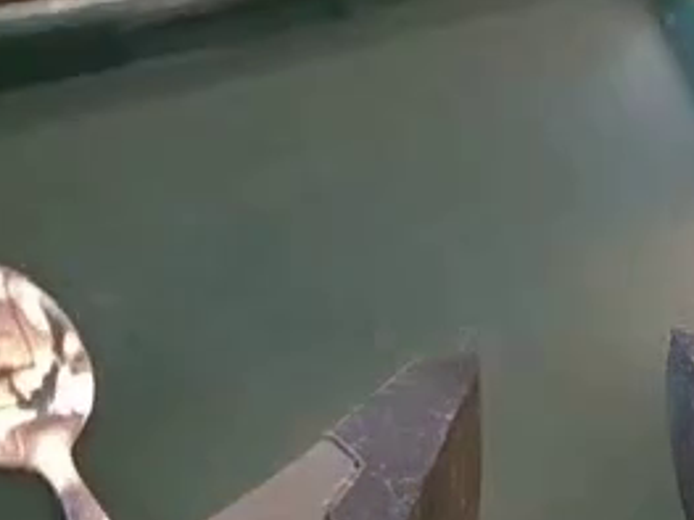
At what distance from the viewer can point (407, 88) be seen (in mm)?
384

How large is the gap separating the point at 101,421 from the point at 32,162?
9.2 cm

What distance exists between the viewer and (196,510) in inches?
11.86

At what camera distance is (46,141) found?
32.0 centimetres

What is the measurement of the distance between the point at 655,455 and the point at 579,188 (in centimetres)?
13.0

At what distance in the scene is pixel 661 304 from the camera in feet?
1.310

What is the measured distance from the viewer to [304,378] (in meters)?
0.328

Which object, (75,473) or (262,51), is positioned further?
(262,51)

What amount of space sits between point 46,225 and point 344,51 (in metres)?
0.143

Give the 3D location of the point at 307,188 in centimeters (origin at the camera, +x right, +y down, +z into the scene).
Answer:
(-1.4, -2.9, 35.1)

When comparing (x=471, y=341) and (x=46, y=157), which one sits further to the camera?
(x=471, y=341)

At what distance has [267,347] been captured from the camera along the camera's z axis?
0.327 m

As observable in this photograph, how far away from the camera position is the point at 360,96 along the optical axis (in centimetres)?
37.4

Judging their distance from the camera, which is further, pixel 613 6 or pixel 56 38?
pixel 613 6

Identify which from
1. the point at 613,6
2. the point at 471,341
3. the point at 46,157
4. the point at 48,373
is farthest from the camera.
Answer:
the point at 613,6

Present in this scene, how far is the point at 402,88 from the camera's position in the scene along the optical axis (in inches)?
15.08

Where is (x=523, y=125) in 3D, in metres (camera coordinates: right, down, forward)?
(0.086, -0.065, 0.404)

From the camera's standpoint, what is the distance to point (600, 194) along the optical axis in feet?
1.341

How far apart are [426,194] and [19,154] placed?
0.155 m

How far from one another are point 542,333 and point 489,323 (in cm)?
2.7

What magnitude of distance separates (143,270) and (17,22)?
0.095 meters

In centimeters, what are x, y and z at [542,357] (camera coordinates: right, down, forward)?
(8.6, 4.3, 36.7)

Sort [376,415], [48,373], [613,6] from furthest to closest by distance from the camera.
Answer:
[613,6], [48,373], [376,415]
